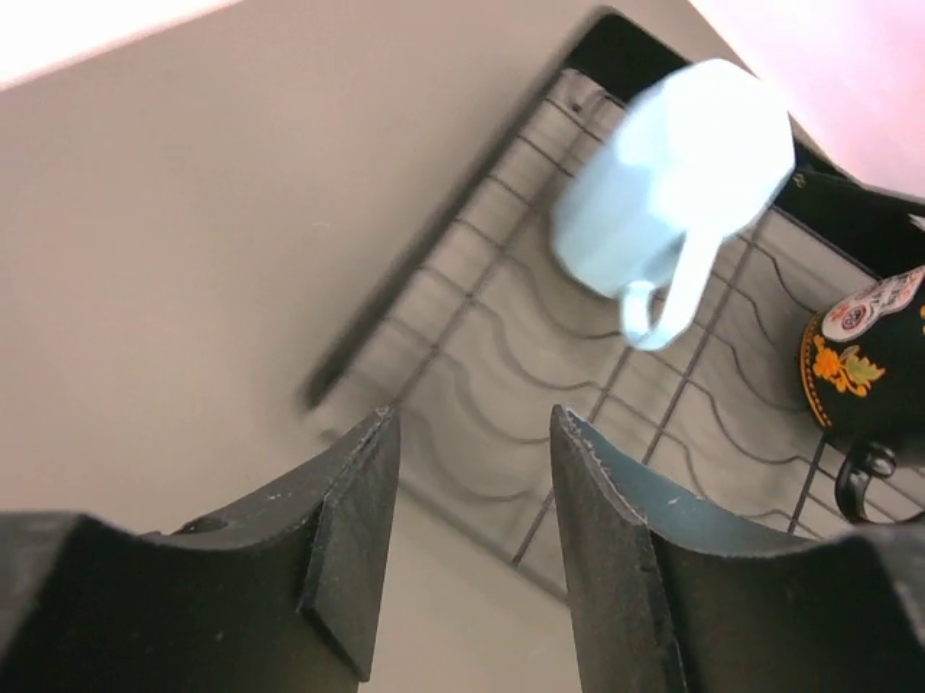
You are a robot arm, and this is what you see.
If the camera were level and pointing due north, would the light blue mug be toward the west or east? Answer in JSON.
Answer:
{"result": "east"}
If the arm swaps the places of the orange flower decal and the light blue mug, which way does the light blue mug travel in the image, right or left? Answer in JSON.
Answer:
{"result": "right"}
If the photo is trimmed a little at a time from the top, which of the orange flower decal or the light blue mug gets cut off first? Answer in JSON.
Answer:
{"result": "the light blue mug"}
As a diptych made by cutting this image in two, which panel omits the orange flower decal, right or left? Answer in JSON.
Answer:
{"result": "left"}
